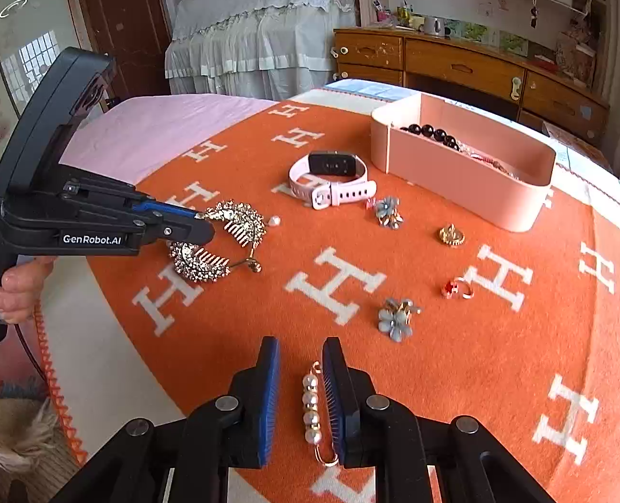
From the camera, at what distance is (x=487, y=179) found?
19.1 cm

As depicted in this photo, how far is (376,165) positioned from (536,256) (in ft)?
0.552

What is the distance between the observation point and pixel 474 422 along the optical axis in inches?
2.40

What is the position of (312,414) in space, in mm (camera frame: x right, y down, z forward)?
(2, 77, 124)

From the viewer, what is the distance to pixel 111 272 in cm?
21.2

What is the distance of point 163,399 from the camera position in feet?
0.445

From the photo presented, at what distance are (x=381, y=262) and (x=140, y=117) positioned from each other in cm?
132.3

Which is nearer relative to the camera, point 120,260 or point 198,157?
point 120,260

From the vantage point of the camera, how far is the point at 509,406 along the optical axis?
0.113 m

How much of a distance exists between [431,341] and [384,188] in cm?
14.5

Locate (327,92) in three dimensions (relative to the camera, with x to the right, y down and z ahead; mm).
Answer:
(33, -285, 469)

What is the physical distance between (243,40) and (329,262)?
1661 mm

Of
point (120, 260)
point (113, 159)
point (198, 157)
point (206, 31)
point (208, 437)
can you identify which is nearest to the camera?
point (208, 437)

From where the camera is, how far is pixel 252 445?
0.060 meters

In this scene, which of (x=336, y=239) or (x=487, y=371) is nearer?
(x=487, y=371)

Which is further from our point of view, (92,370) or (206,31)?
(206,31)

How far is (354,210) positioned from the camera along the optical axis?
231mm

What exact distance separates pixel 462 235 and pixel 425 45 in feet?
3.672

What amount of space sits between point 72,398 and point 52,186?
0.140m

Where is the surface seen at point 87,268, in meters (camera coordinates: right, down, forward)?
(-0.210, 0.011, 0.219)

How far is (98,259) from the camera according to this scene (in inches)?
8.89

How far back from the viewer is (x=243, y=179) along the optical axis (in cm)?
28.0

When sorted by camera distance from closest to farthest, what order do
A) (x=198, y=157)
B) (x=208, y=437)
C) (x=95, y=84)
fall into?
1. (x=208, y=437)
2. (x=95, y=84)
3. (x=198, y=157)
